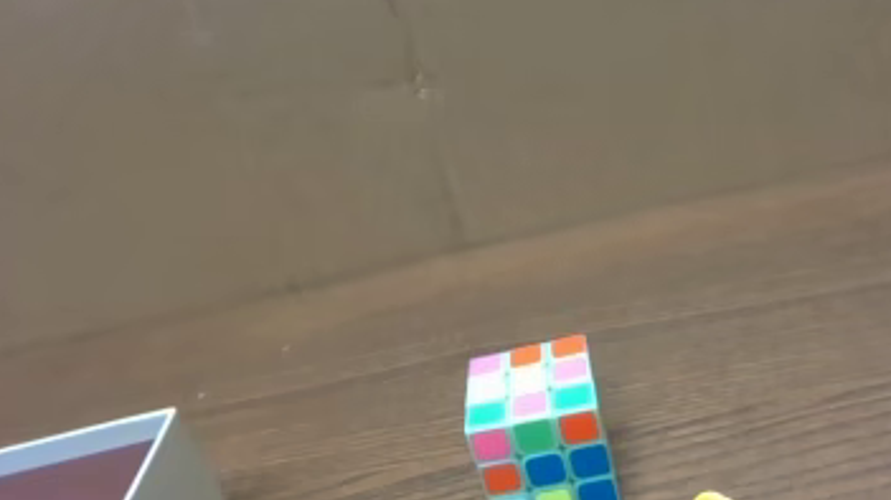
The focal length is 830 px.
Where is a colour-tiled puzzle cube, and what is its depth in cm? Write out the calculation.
Location: (536, 435)
Edge pixels: (471, 448), (600, 420)
Apparent size = sqrt((600 - 471)**2 + (448 - 420)**2) = 132 px
True size ~ 5.5 cm
Distance from the camera = focal length * true size / apparent size = 830 * 5.5 / 132 = 34.6 cm
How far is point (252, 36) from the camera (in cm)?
57.6
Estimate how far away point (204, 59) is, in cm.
58.4
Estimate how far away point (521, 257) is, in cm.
60.6
